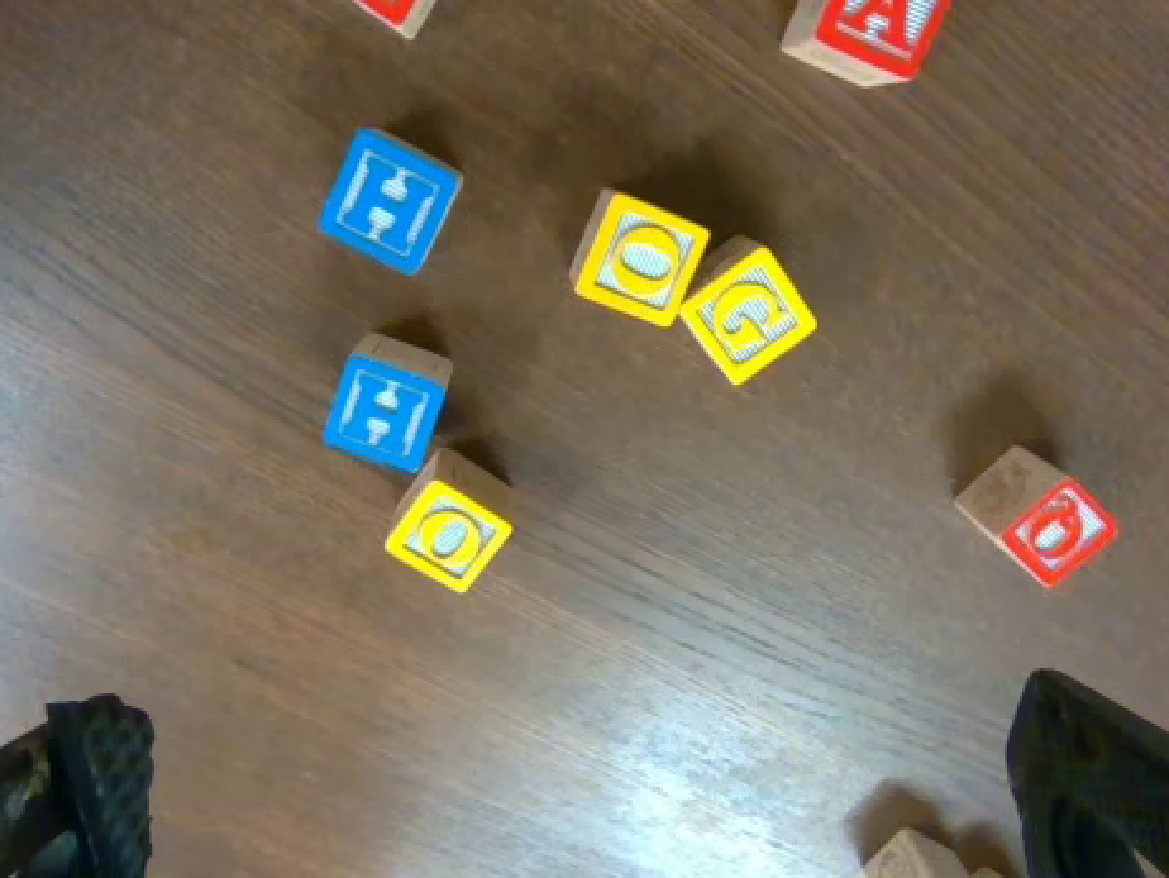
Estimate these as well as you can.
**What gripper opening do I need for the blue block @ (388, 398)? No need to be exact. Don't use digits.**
three centimetres

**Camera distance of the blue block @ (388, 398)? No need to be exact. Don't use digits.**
twenty-four centimetres

